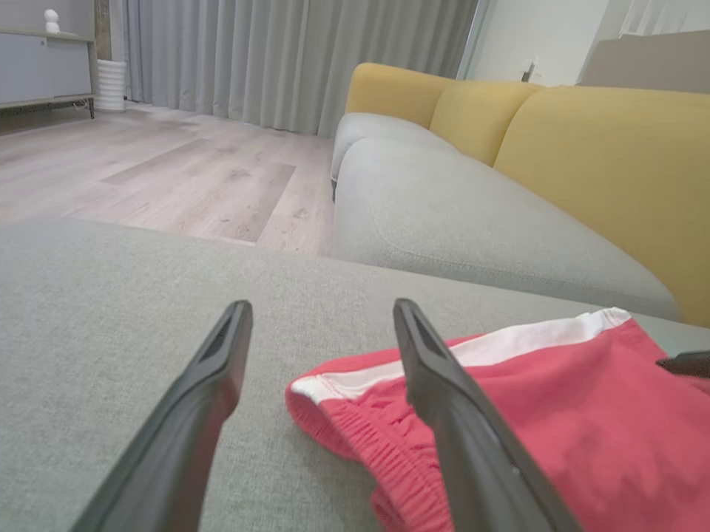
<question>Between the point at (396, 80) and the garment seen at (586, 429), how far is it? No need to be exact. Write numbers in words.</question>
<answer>two hundred eighty centimetres</answer>
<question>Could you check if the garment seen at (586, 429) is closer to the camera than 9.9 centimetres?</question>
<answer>no</answer>
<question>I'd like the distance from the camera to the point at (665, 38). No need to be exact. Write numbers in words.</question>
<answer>one hundred twenty-six centimetres</answer>
